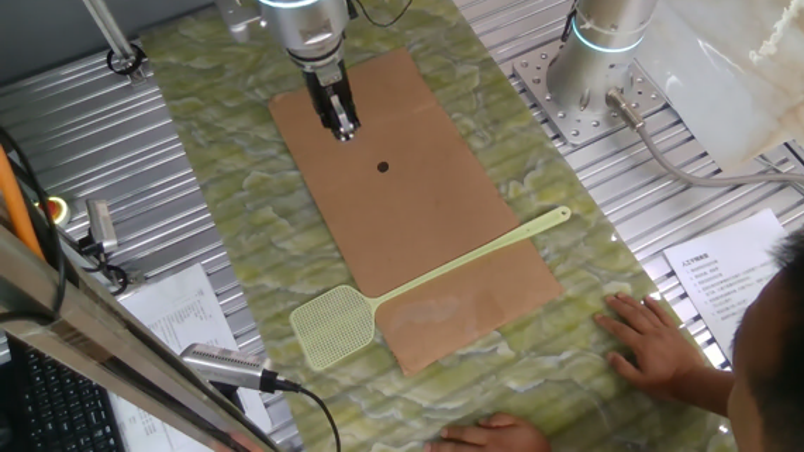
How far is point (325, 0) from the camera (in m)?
0.698
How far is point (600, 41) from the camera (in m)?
1.074
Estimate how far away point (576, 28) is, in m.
1.100
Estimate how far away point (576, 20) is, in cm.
109.2
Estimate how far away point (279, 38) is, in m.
0.737
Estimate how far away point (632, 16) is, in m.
1.018
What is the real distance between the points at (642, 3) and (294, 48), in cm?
55.3
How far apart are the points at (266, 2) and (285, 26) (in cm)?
3.1
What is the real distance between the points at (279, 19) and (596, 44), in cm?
57.5
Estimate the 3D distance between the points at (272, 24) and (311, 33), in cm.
4.4
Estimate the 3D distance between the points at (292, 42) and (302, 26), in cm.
3.3
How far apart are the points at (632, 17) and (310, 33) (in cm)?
54.4
